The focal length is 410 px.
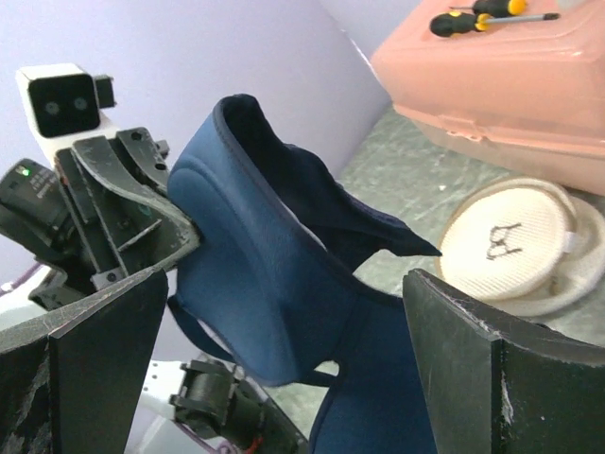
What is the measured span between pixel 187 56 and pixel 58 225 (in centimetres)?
57.4

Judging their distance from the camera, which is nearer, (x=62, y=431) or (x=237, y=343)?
(x=62, y=431)

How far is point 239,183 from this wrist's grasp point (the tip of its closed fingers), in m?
0.041

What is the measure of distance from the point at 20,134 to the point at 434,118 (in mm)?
670

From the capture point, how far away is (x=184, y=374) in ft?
1.822

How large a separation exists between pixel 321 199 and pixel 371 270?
1.594 ft

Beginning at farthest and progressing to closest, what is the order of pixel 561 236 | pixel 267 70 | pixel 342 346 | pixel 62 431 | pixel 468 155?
1. pixel 267 70
2. pixel 468 155
3. pixel 561 236
4. pixel 342 346
5. pixel 62 431

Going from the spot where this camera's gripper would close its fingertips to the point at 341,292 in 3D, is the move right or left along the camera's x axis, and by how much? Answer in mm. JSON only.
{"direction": "right", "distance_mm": 22}

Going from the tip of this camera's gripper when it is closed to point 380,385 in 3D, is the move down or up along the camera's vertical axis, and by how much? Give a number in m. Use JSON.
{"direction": "down", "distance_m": 0.052}

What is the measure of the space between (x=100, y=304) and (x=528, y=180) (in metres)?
0.522

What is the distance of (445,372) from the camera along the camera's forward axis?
106mm

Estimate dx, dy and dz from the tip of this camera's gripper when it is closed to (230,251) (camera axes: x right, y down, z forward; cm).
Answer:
(-2.8, -0.7, 4.7)

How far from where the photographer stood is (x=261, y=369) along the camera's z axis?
0.192 m

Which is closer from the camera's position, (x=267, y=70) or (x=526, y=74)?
(x=526, y=74)

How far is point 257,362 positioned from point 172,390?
407mm

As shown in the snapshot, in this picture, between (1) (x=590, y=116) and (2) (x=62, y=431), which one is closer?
(2) (x=62, y=431)

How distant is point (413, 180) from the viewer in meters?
0.744

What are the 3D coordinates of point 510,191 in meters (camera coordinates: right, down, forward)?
(0.263, -0.045, 0.517)

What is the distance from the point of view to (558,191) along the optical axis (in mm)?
462

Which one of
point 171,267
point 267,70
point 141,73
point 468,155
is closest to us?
point 171,267

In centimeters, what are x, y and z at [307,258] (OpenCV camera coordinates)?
(0.2, 1.2, 15.1)

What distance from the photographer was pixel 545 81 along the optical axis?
37.7 centimetres

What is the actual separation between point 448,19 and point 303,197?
0.415 metres

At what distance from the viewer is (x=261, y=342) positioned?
0.189m

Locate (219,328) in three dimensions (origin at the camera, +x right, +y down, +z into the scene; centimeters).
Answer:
(-4.5, 5.5, 22.2)

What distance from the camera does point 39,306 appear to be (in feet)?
1.239

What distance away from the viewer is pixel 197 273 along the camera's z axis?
22.9 centimetres
